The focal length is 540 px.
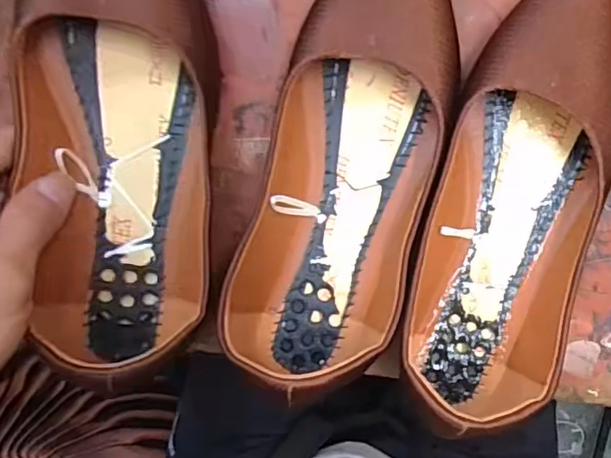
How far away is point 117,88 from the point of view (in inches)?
12.03

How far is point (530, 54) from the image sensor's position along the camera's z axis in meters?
0.25

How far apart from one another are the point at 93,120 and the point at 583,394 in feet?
1.02

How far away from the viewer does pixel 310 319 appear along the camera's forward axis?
30.5 centimetres

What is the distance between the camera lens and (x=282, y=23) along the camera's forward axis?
0.998 ft

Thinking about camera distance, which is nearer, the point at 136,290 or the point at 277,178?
the point at 277,178

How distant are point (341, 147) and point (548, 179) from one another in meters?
0.12

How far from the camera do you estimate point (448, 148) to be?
26.5 centimetres

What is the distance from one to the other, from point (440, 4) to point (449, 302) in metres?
0.16

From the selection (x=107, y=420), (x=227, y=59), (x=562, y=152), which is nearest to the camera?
(x=562, y=152)

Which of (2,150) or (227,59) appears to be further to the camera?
(227,59)

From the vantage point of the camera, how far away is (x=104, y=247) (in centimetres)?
30.7

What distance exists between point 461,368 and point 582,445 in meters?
0.89

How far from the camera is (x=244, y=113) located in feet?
1.02

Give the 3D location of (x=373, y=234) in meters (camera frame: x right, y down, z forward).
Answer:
(0.039, 0.003, 0.296)

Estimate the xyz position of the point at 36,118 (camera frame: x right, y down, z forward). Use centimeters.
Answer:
(-12.3, -5.2, 28.7)

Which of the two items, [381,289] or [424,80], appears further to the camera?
[381,289]

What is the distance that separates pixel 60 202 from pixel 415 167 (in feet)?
0.57

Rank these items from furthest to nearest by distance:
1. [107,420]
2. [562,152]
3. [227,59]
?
[107,420] > [227,59] > [562,152]

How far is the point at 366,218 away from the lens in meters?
0.30

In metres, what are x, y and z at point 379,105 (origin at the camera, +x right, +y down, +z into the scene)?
(0.042, -0.068, 0.294)

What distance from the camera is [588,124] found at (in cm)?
24.6

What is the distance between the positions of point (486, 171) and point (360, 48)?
0.09 m
